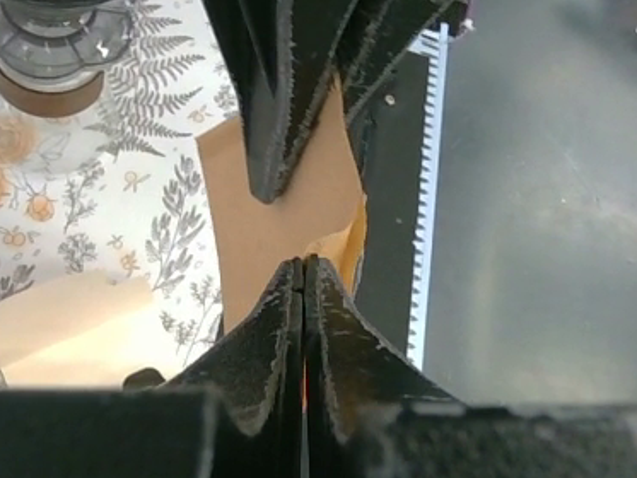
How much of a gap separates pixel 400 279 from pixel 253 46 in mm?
379

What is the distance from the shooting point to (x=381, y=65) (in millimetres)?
145

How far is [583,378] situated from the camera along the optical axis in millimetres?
554

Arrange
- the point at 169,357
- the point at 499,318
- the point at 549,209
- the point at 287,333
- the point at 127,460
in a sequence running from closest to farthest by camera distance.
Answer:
the point at 127,460 → the point at 287,333 → the point at 169,357 → the point at 499,318 → the point at 549,209

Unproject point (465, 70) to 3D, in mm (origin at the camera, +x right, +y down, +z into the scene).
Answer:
(138, -159, 621)

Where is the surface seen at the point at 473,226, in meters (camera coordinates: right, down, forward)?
(0.131, -0.011, 0.566)

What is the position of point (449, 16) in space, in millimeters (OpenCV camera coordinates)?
(127, -216, 635)

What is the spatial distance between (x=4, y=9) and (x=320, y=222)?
249 millimetres

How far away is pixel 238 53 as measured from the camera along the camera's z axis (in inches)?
6.68

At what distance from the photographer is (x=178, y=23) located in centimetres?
53.9

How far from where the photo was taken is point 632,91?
68.7 centimetres

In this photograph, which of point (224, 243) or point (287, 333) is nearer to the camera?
point (287, 333)

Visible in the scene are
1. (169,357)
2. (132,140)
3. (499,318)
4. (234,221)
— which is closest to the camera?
(234,221)

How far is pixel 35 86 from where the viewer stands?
365 millimetres

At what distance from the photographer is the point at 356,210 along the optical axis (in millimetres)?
154

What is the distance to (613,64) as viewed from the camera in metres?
0.690

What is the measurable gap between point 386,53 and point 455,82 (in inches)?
19.44

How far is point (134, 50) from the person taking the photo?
517 millimetres

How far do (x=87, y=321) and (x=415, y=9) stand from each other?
362 mm

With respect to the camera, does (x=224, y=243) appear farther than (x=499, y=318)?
No

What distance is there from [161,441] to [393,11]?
0.374 feet

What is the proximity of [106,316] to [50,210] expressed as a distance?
86 mm

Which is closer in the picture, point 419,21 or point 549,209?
point 419,21
